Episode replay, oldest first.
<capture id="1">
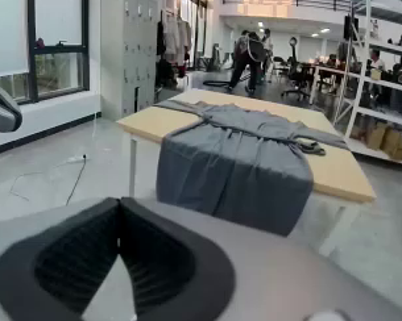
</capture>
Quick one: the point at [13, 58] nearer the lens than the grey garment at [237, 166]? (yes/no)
No
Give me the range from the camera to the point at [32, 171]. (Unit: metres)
Roughly 1.37 meters
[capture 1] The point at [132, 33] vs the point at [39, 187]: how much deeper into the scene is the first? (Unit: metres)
Roughly 0.88 meters
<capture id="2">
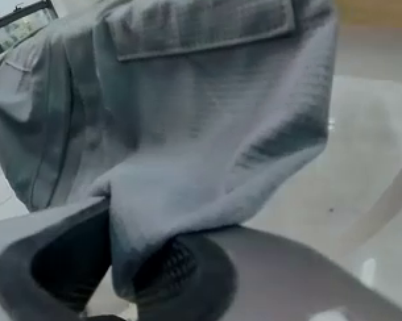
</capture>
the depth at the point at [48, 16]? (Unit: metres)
Roughly 1.57 meters
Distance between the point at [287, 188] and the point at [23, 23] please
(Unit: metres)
Roughly 2.96 meters
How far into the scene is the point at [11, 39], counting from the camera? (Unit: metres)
Roughly 1.26 meters
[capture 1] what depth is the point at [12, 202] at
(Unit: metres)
Roughly 1.05 meters
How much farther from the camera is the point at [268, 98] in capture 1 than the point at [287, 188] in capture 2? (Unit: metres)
3.21 meters
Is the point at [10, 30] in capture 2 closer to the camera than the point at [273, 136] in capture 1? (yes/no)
No
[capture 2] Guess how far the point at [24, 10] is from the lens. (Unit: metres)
Roughly 1.22 meters
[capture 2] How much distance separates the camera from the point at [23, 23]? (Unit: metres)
Roughly 1.31 meters
